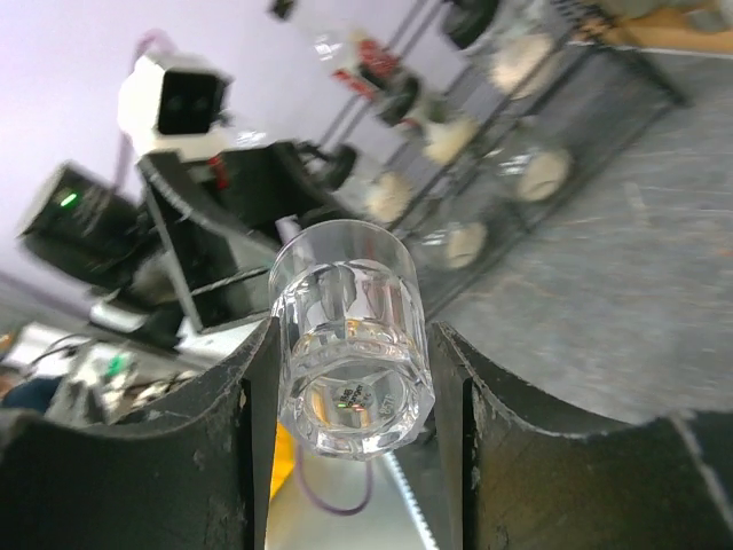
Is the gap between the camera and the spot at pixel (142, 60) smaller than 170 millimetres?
No
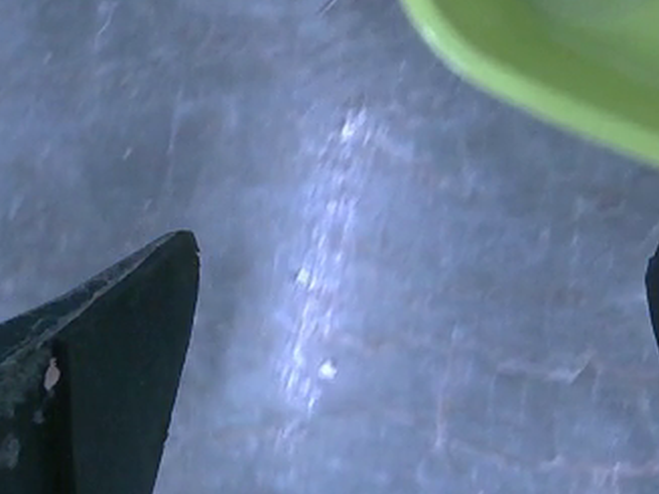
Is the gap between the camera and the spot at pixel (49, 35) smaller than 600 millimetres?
Yes
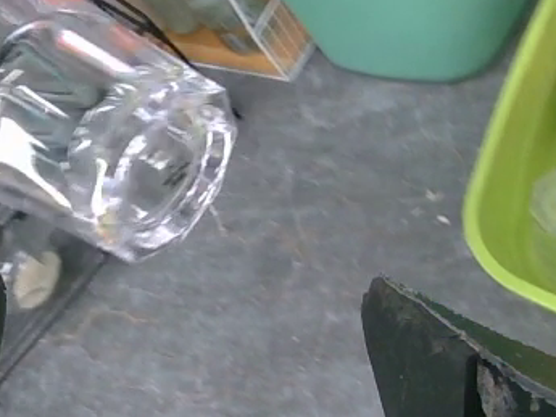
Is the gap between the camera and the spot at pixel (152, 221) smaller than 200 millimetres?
Yes
